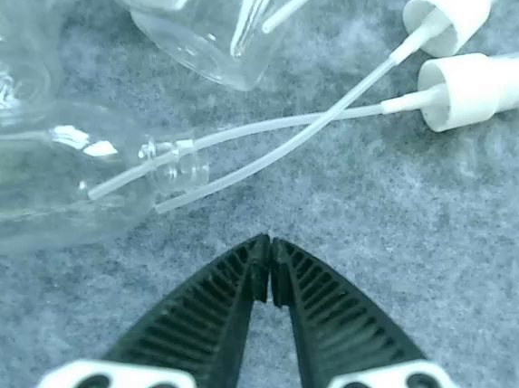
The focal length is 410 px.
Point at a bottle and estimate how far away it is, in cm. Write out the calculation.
Pixel: (61, 148)
Endpoints: (91, 104), (107, 236)
Span in the image = √((107 - 91)² + (236 - 104)²) = 133 px
Actual span ≈ 4.6 cm
Depth = focal length · actual span / span in the image = 410 · 4.6 / 133 = 14.2 cm
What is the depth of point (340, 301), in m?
0.096
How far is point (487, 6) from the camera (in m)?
0.136
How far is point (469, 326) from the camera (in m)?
0.133
